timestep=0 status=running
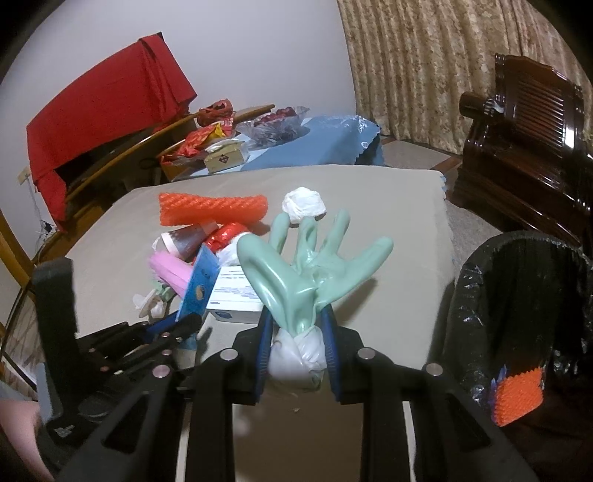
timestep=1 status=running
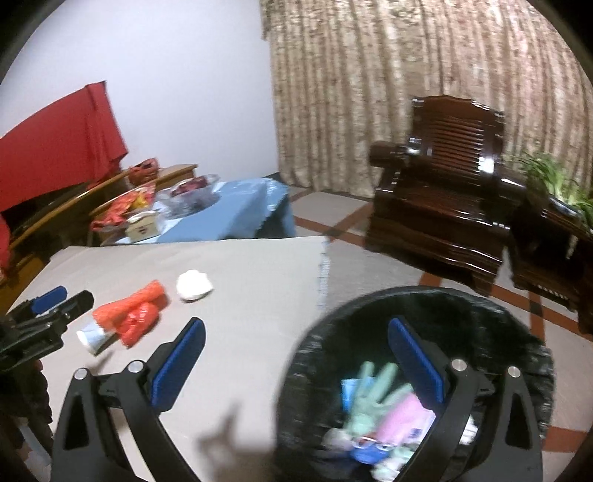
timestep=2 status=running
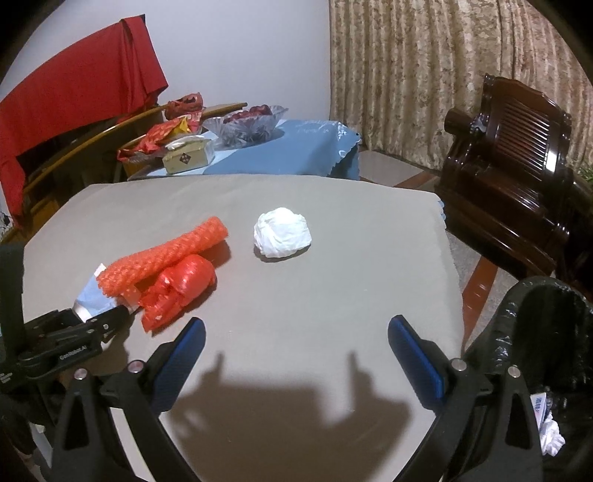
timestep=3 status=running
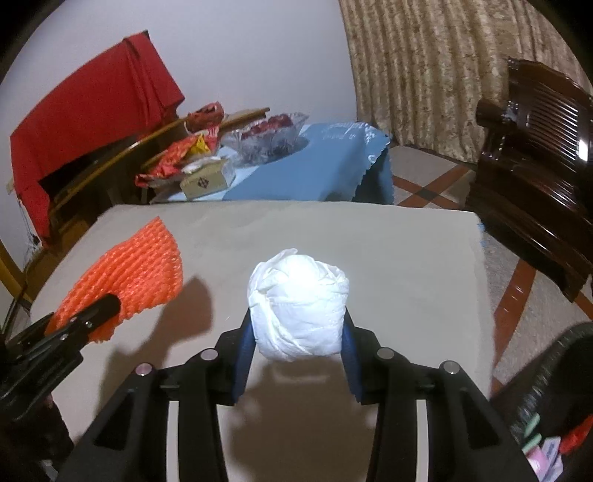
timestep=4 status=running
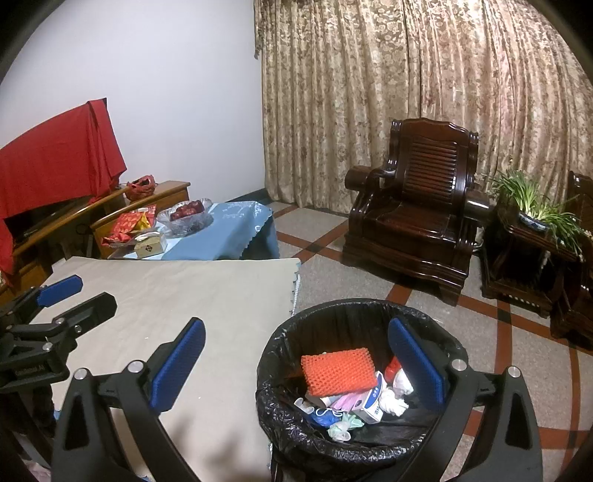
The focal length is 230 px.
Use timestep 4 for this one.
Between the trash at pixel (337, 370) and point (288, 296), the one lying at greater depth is point (288, 296).
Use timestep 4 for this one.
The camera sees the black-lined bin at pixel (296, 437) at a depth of 213 millimetres.
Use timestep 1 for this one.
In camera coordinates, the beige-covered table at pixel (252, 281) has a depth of 400 millimetres.
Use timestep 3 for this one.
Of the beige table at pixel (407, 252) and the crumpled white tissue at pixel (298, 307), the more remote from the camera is the beige table.
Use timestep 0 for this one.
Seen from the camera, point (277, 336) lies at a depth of 108 millimetres.
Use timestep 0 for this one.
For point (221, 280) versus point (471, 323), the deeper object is point (221, 280).
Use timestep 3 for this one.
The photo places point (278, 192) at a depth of 427 millimetres.
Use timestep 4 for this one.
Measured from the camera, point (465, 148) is 1164 millimetres away.
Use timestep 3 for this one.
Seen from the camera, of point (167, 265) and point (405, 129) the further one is point (405, 129).
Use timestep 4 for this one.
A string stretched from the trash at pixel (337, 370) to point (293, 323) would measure 121 millimetres.
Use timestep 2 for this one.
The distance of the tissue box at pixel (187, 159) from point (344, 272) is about 466 millimetres.
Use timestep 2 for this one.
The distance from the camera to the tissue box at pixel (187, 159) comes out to 471 millimetres.
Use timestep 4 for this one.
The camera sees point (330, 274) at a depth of 1422 millimetres.
